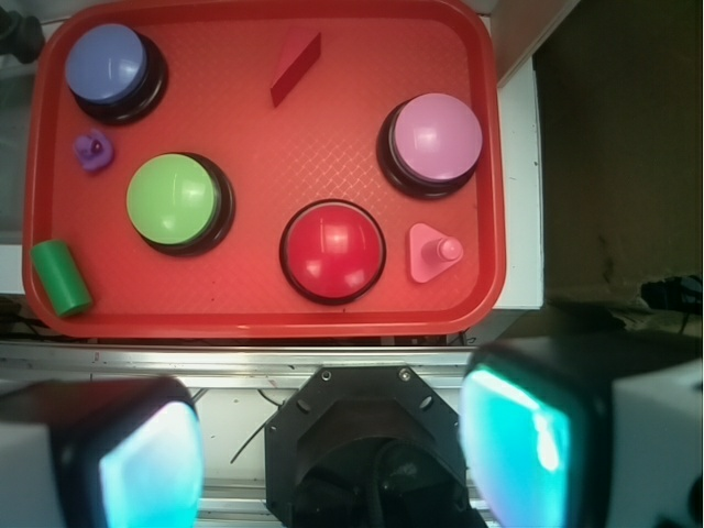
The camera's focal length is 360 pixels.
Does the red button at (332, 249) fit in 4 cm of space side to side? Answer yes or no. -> No
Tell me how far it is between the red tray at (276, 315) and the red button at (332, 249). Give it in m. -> About 0.07 m
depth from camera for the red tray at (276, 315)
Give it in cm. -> About 30 cm
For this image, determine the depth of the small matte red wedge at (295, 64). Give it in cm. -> About 29 cm
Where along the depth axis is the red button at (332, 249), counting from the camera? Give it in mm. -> About 271 mm
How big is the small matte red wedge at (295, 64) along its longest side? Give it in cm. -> About 5 cm
